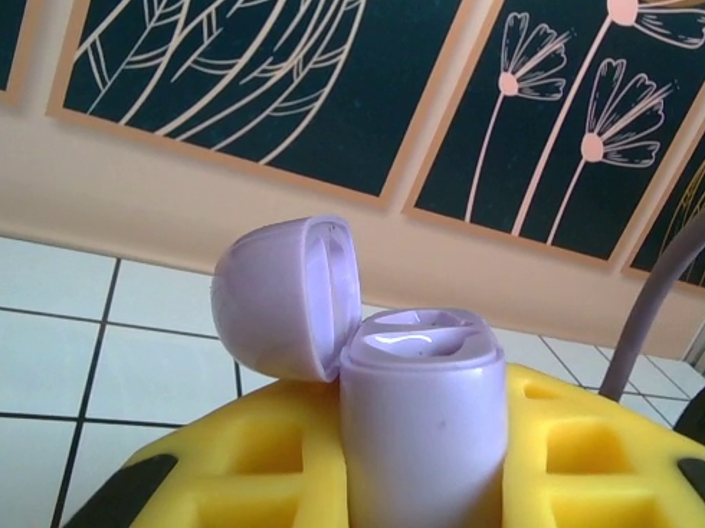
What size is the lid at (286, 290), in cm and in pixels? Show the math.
True size ≈ 1.9 cm
Opposite edges: (286, 222), (286, 377)
Size in pixels = 377 - 222 = 155 px
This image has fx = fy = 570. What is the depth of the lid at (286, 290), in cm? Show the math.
Distance from the camera = focal length × true size / size in pixels = 570 × 1.9 / 155 = 7.0 cm
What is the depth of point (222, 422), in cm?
7.0
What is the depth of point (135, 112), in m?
0.510
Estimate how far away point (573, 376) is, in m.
0.667
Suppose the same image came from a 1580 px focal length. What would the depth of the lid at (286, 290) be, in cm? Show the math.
Distance from the camera = focal length × true size / size in pixels = 1580 × 1.9 / 155 = 19.4 cm
